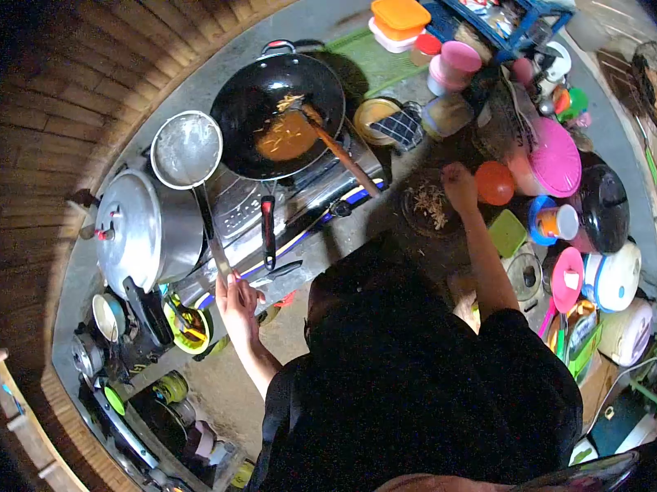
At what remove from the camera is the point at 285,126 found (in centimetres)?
56.0

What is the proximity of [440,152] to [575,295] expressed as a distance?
0.645 meters

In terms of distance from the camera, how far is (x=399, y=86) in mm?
637

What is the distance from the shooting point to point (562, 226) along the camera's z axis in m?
0.415

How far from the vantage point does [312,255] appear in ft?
2.355

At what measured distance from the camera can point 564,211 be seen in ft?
1.328

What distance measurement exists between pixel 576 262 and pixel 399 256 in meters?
0.598

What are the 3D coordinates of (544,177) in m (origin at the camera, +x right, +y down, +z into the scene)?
(0.520, -0.174, 0.426)

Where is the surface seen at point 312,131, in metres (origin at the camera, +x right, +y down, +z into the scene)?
(-0.041, -0.273, 0.558)

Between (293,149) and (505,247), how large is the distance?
2.048 ft

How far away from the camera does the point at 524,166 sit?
0.524m

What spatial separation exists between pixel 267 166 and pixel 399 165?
35.8 centimetres

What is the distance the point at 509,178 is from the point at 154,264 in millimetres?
892

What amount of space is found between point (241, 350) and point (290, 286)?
40.0 cm

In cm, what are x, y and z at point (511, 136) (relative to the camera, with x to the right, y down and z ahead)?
(49.5, -31.2, 51.0)

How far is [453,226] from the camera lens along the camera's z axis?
63.6cm

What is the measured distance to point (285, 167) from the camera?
1.893 ft

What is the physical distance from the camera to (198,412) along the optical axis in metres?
1.507
